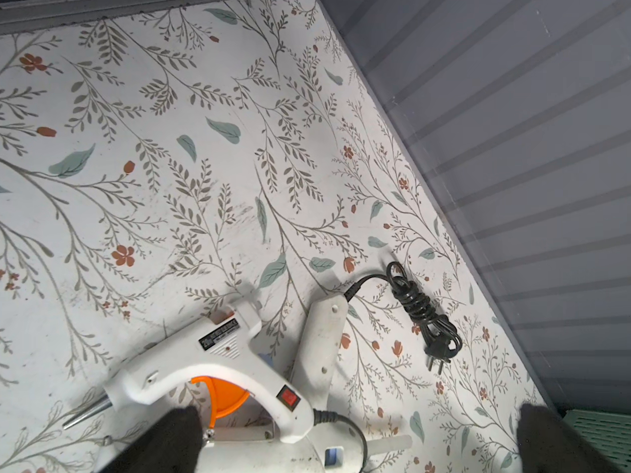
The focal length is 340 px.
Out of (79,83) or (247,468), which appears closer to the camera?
(247,468)

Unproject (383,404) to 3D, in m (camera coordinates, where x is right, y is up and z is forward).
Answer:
(0.073, -0.165, 0.349)

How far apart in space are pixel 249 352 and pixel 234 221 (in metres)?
0.109

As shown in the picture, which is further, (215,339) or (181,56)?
(181,56)

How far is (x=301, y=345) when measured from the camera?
0.984 feet

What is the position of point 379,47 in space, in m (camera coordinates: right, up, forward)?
(0.089, 0.242, 0.452)

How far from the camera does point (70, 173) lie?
0.256 meters

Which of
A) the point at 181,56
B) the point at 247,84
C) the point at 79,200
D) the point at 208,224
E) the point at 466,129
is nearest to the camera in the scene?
the point at 79,200

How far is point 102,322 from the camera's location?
24.6cm

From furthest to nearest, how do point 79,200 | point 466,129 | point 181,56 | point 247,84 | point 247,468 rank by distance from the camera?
point 466,129 → point 247,84 → point 181,56 → point 79,200 → point 247,468

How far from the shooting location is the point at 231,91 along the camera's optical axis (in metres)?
0.338

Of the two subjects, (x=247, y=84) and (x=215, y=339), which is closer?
(x=215, y=339)

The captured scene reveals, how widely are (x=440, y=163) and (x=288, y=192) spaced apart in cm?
25.5

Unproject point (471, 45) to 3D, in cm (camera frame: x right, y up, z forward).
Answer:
(18.4, 21.0, 37.5)

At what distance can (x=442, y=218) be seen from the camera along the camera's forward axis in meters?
0.501

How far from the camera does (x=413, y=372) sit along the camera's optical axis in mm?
380

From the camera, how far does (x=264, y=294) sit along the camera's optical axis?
1.014 feet

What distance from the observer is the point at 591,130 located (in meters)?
0.336

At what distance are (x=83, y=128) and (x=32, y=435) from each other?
0.617ft

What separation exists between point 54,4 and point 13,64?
9.4 centimetres

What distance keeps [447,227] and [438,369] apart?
203 millimetres

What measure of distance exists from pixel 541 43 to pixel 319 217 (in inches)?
11.49

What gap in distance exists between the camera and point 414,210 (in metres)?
0.443
